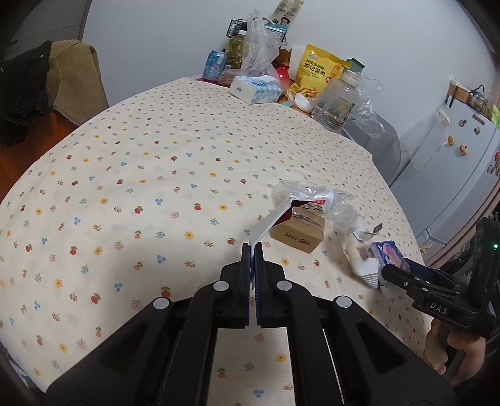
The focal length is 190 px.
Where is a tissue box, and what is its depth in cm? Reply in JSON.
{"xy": [252, 91], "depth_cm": 44.5}
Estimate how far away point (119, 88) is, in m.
0.907
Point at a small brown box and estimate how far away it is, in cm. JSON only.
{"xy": [302, 231], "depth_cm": 17.0}
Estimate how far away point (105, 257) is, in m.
0.112
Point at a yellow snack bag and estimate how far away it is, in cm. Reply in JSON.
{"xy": [318, 66], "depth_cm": 62.9}
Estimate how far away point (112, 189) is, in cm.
15.4
